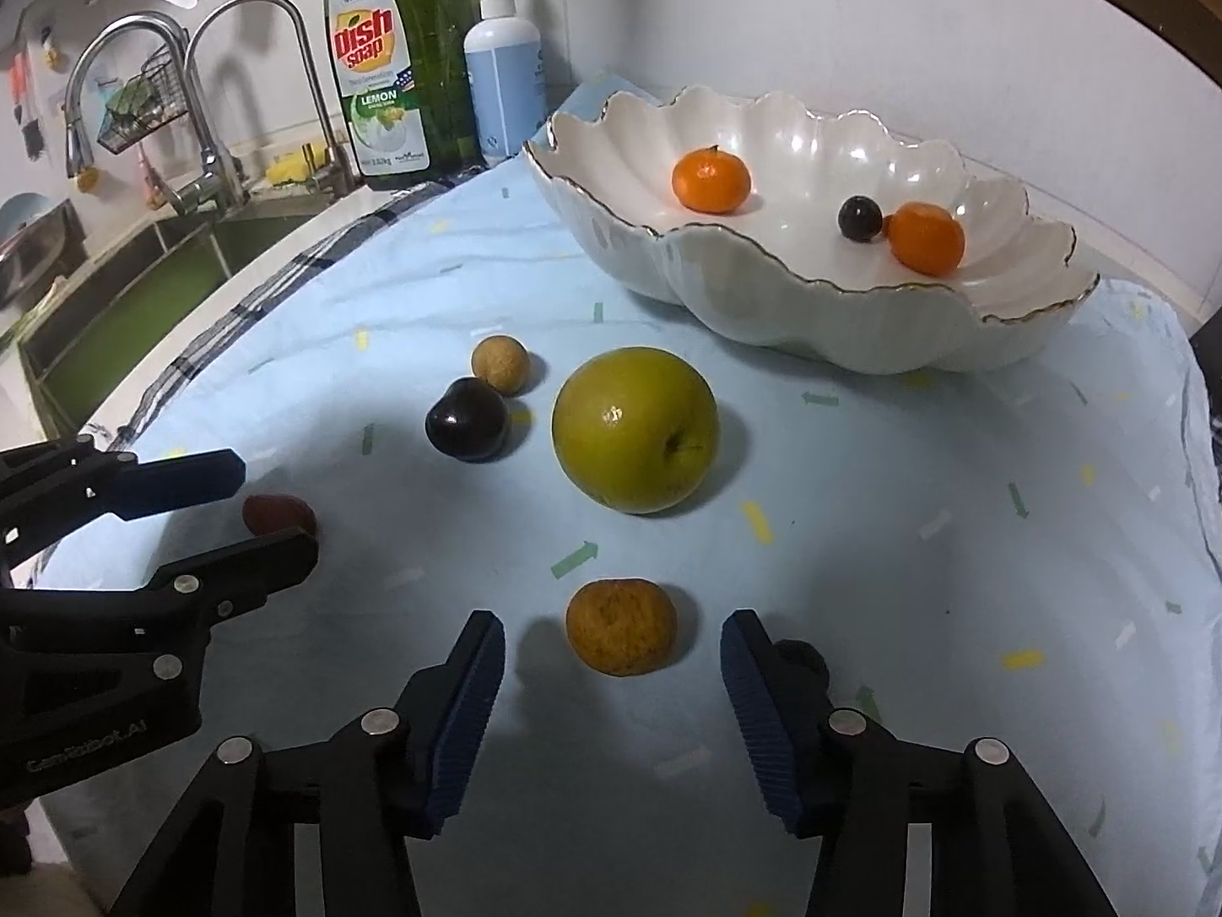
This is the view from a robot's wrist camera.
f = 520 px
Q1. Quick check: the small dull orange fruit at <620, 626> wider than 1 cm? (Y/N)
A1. Y

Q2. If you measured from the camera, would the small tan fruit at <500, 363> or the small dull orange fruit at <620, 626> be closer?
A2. the small dull orange fruit

